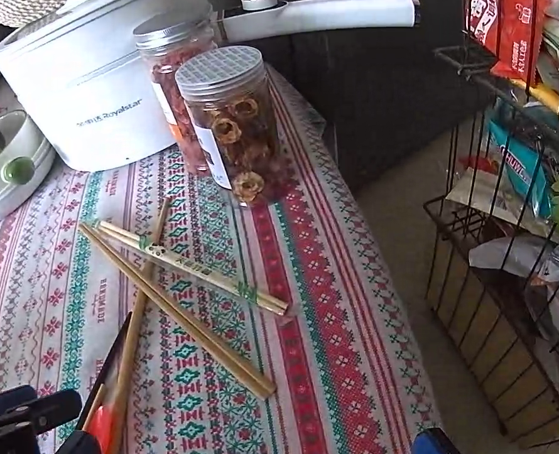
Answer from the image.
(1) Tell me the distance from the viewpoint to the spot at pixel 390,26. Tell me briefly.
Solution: 14.4 inches.
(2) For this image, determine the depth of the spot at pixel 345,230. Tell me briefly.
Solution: Its depth is about 11.1 inches.
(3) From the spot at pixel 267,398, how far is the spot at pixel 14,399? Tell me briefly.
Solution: They're about 6.1 inches apart.
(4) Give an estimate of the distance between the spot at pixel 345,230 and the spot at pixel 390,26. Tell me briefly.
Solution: Roughly 9.8 inches in a straight line.
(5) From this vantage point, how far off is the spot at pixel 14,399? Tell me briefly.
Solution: I'd say 6.8 inches.
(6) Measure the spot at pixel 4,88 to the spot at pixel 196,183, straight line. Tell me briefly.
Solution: Roughly 18.3 inches.
